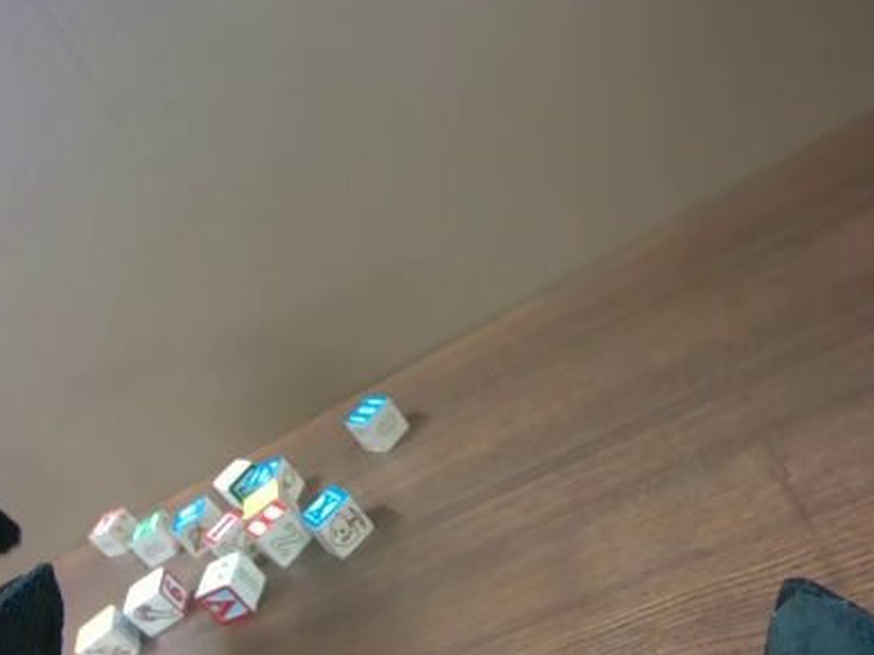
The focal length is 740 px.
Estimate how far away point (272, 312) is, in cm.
64.0
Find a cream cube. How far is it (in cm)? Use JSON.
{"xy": [154, 606], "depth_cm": 51.3}
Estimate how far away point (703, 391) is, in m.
0.399
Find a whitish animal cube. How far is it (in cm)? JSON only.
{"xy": [229, 592], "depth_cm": 46.5}
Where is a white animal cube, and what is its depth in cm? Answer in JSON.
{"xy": [109, 638], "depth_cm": 50.5}
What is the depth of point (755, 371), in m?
0.389
